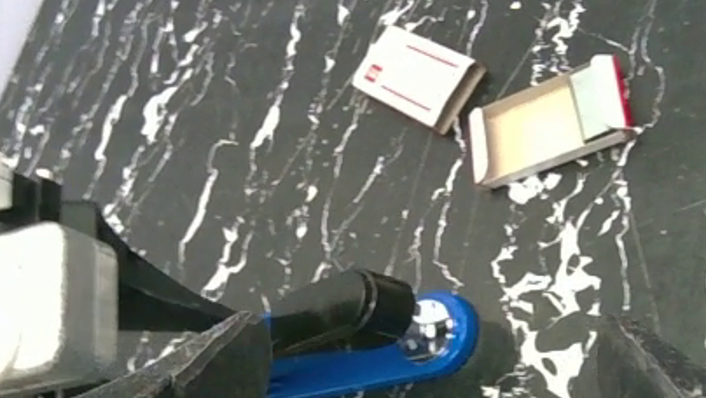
Measured in 3D, the distance from the surface at [28, 315] to the surface at [446, 212] is 20 centimeters.
Measured in 3D, the distance from the surface at [179, 355] to the surface at [565, 356] is 20 centimeters.
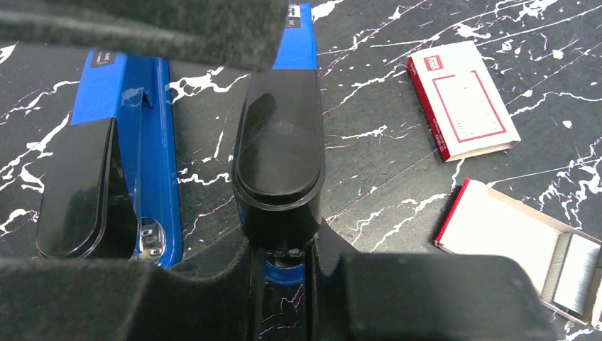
Measured in 3D, the distance from the surface at [439, 28] to the surface at [30, 193] is 28 centimeters.
Measured in 3D, the distance from the surface at [507, 183] to the surface at [437, 24] is 11 centimeters.
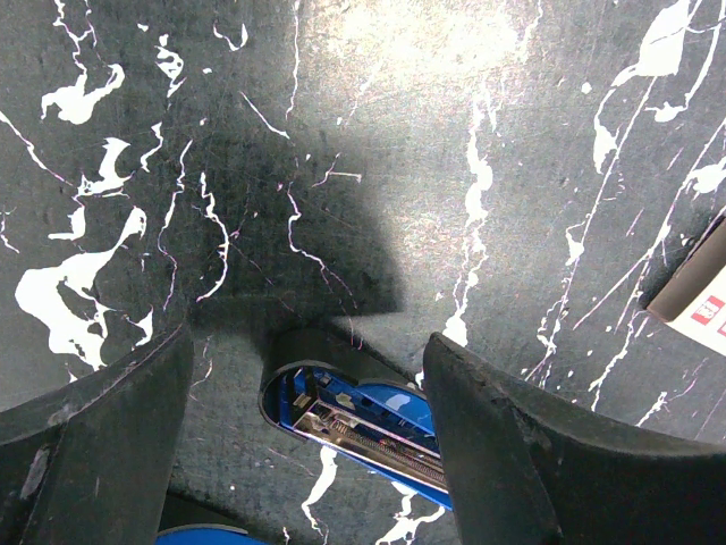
Measured in 3D, the distance from the surface at [309, 288] to the surface at [57, 229] is 8 centimeters.
Measured in 3D, the distance from the surface at [224, 106] to the surface at [563, 61] is 9 centimeters.
